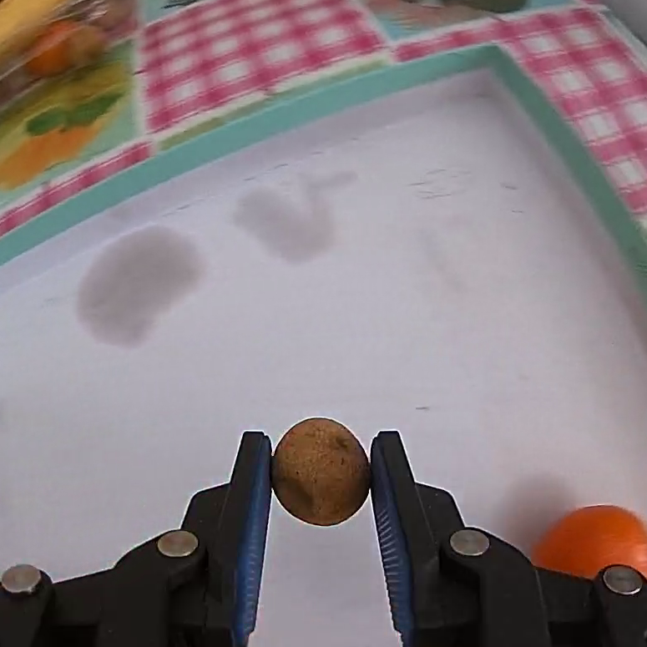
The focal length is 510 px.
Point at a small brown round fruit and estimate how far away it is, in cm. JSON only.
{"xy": [320, 481], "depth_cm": 10.7}
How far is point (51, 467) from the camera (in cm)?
18.4
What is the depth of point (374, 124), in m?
0.209
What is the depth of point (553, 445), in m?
0.156
